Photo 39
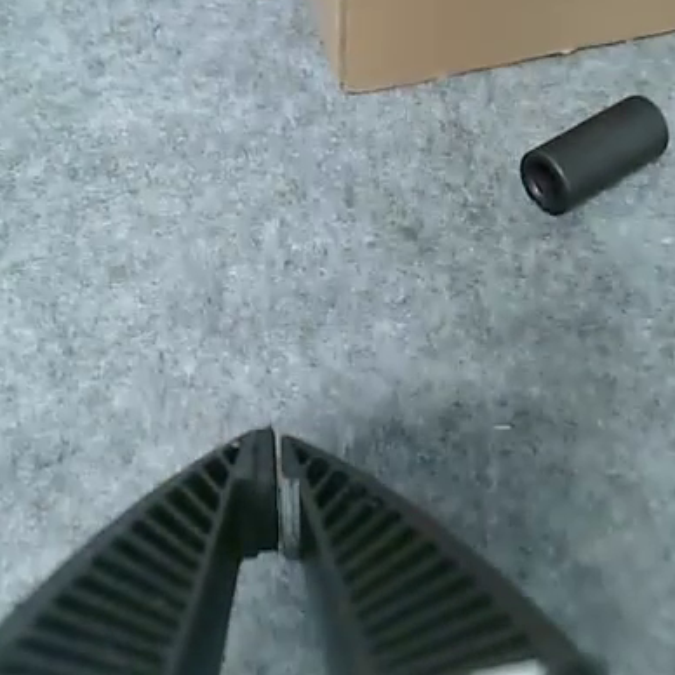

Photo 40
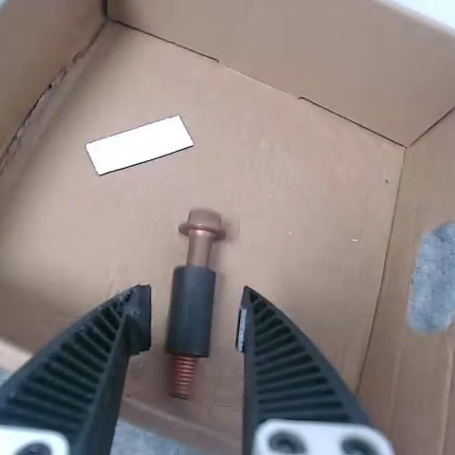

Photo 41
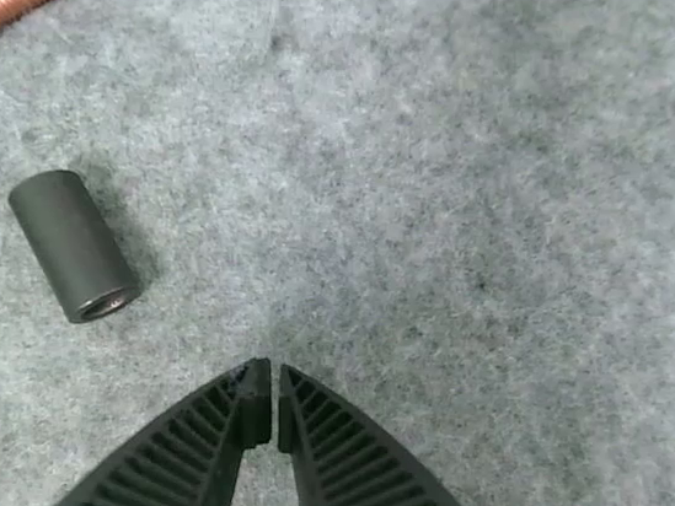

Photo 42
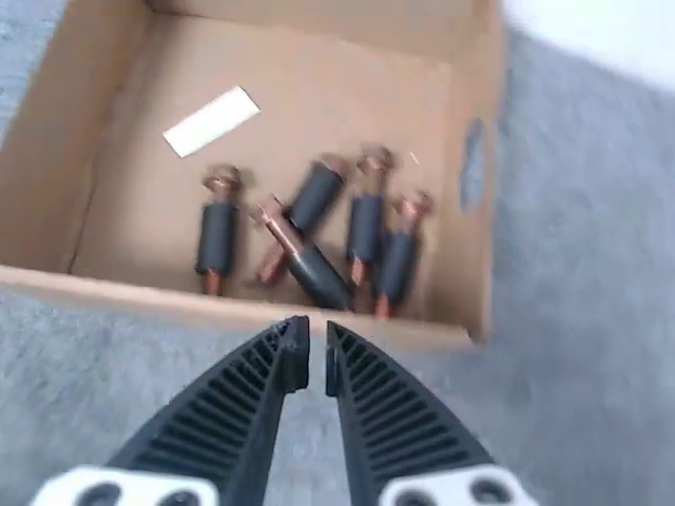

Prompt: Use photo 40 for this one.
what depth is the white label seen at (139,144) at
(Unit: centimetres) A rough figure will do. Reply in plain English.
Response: Around 21cm.

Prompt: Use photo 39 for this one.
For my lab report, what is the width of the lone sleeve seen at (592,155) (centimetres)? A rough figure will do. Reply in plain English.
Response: About 2cm, judging by the image.

